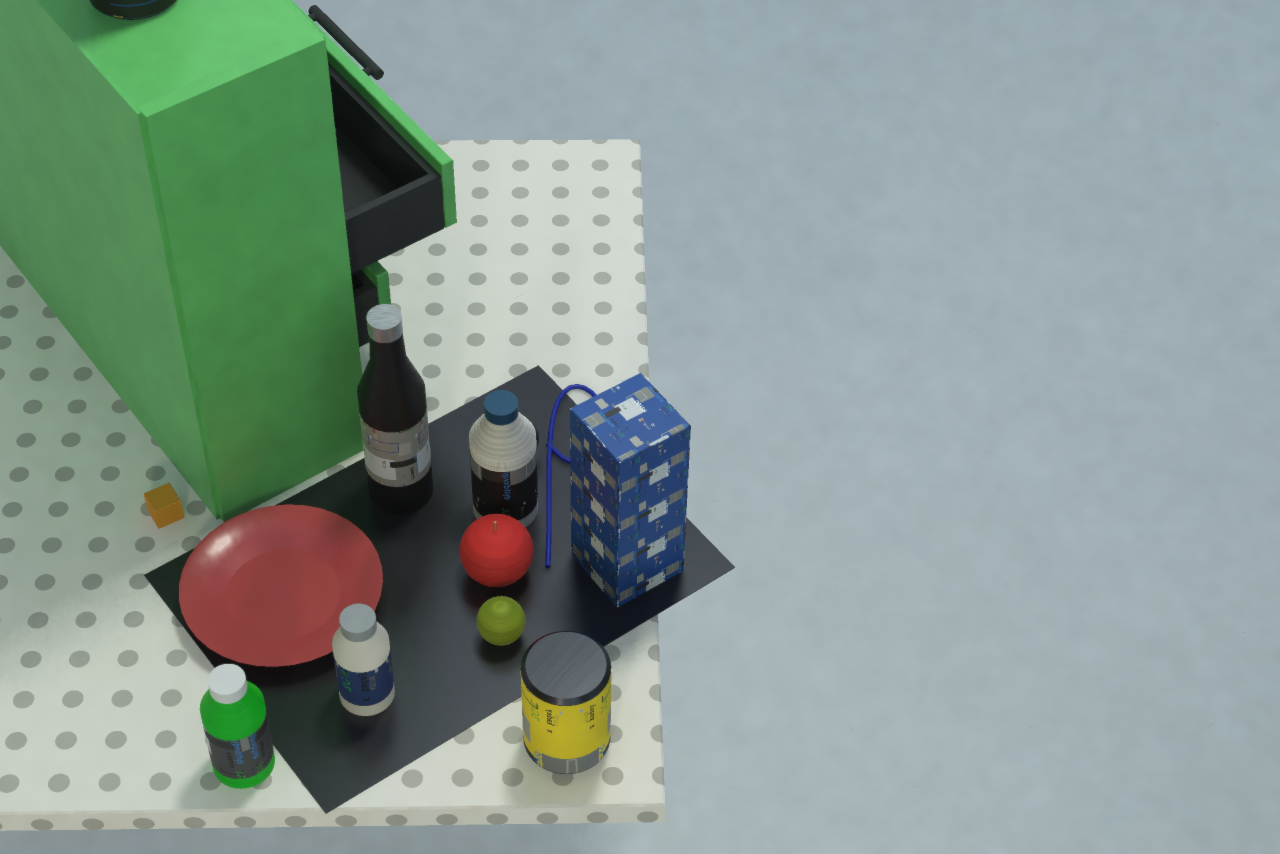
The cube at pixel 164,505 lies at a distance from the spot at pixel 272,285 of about 0.27m.
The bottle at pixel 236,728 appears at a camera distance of 1.84m.
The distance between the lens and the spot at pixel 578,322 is 2.26m.
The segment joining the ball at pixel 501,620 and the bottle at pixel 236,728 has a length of 0.26m.
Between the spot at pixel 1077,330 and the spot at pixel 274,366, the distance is 1.71m.
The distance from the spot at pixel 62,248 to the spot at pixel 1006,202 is 1.85m.
